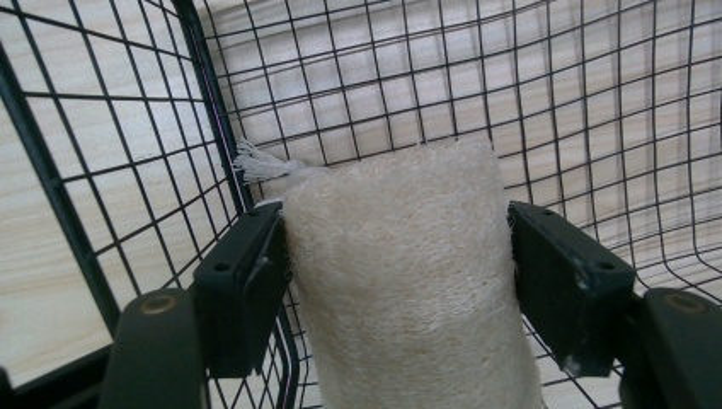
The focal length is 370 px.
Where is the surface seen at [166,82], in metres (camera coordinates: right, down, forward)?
(-0.052, -0.033, 0.098)

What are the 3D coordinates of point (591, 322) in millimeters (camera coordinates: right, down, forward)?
(39, 20, 62)

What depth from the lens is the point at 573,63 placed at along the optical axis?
0.138 metres

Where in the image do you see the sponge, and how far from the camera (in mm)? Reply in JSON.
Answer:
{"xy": [409, 290], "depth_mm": 73}

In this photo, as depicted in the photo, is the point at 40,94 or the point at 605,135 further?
the point at 605,135

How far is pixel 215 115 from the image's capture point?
0.433 ft

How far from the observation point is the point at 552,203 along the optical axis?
0.151m

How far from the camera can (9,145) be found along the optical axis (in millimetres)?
136

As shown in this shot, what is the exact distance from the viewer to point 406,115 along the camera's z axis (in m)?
0.140

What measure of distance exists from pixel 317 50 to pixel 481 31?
0.059m

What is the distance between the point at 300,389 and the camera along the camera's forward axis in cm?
16.8

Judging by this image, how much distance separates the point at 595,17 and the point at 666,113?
49 millimetres

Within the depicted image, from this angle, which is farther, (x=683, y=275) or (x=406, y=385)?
(x=683, y=275)

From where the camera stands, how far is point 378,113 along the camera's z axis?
14.0 cm

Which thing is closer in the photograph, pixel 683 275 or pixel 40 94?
pixel 40 94

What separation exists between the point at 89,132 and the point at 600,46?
19.3 centimetres

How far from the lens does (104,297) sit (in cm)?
6.0
